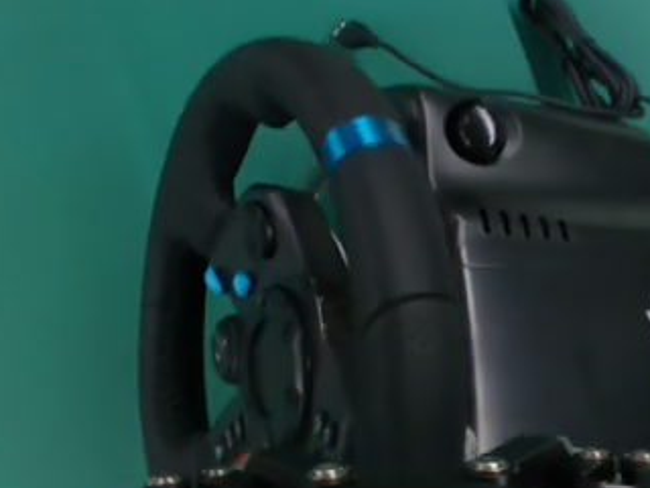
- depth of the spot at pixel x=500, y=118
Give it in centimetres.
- I'd estimate 42.7 centimetres.
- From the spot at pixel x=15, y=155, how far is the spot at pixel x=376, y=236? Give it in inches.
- They're about 14.6 inches apart.
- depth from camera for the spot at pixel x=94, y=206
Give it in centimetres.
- It's about 57.9 centimetres away.
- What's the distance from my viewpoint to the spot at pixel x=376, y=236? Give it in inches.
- Approximately 11.3 inches.
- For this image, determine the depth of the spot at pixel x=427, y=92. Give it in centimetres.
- Approximately 42.9 centimetres.
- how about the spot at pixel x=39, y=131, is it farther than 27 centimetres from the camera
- Yes
